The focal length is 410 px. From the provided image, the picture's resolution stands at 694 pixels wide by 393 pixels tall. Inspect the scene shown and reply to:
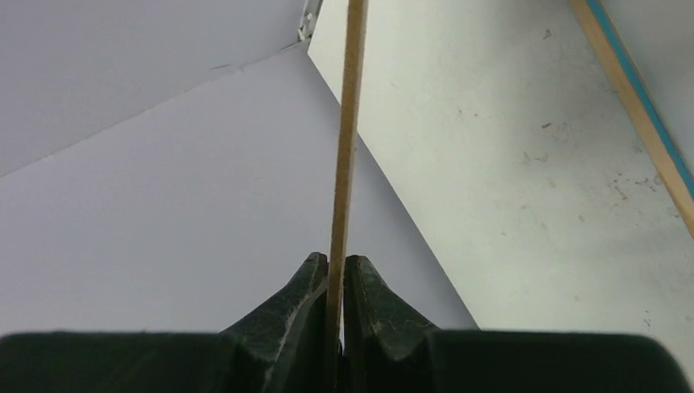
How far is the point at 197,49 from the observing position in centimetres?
68.2

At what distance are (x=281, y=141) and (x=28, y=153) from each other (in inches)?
16.54

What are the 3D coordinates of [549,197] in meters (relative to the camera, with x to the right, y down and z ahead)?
(0.232, 0.001, 0.468)

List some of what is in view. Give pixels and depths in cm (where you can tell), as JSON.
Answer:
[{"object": "speckled table", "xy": [477, 169], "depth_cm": 55.6}, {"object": "board", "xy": [348, 104]}]

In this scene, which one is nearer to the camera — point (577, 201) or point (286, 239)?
point (577, 201)

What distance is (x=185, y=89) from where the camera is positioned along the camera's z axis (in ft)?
2.53

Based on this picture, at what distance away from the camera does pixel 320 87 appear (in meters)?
0.85

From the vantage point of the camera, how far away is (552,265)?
1.702 ft

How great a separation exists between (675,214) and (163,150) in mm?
740

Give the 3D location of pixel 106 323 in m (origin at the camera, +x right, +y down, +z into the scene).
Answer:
(-0.395, 0.208, 0.660)

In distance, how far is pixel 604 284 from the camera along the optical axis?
46.1 centimetres

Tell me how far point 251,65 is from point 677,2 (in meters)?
0.70

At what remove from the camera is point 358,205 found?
0.81 metres

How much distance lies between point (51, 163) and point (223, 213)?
299 mm

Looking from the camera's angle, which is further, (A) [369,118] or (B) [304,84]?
(B) [304,84]

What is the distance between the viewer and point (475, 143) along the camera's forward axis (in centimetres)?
53.3

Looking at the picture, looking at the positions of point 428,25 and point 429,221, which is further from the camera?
point 429,221

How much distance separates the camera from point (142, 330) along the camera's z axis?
67.0 cm
